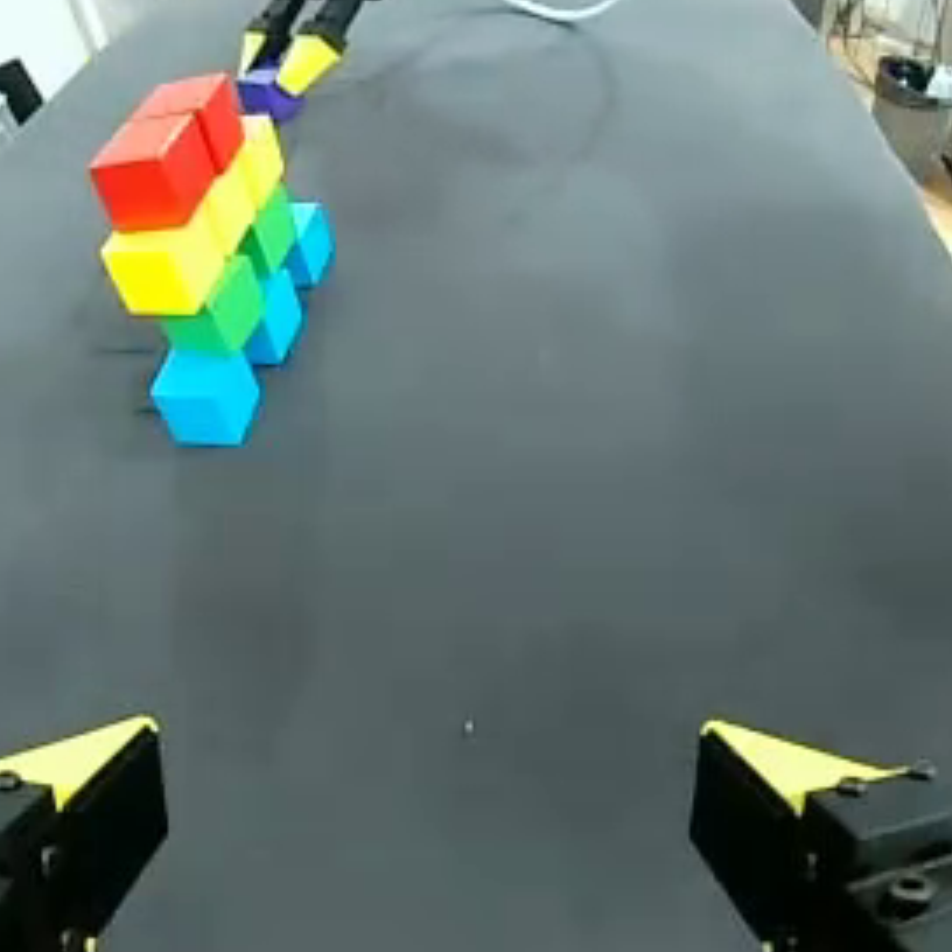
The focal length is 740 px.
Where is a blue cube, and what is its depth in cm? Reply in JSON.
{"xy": [201, 393], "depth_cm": 27.1}
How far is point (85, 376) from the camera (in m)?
0.33
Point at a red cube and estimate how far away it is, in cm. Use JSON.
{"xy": [155, 166], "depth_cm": 21.6}
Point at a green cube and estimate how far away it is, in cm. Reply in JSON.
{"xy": [232, 309], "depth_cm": 27.1}
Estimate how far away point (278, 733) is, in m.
0.22
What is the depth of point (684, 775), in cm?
19.9
